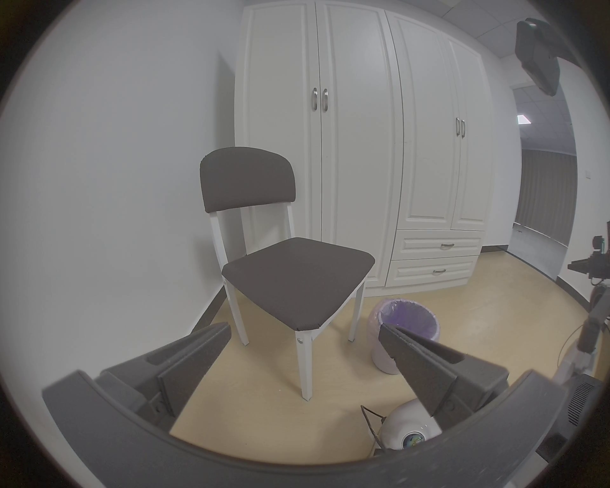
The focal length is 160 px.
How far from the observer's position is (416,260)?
858mm

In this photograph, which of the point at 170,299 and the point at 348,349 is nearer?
the point at 170,299

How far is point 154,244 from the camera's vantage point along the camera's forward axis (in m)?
0.459

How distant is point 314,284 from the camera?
0.386 meters

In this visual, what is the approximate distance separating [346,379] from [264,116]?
1137 millimetres

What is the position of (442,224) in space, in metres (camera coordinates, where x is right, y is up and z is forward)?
(0.796, 0.118, 0.774)

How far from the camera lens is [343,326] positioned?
763mm

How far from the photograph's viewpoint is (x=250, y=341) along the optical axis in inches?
26.78

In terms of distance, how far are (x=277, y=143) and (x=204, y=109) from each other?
1.651 feet

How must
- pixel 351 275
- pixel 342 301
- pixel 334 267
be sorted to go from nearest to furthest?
pixel 342 301
pixel 351 275
pixel 334 267

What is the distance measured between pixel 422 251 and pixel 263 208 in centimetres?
90.7

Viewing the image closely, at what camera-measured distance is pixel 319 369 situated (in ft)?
1.826

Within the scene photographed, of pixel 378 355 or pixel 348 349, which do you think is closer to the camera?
pixel 378 355

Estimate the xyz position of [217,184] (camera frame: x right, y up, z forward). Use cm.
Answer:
(-25.3, 17.7, 42.7)

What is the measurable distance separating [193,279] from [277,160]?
645 millimetres

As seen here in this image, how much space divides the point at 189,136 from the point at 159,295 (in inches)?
27.65

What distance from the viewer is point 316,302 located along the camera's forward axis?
0.327 m

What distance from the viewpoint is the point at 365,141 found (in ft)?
2.101

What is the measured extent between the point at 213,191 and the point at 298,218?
42.4 centimetres

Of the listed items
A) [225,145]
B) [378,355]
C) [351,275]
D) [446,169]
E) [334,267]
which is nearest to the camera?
[351,275]

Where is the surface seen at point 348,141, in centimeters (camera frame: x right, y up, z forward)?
(19.2, 46.0, 64.3)

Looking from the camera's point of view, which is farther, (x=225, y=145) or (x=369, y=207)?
(x=225, y=145)

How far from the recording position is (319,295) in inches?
13.68
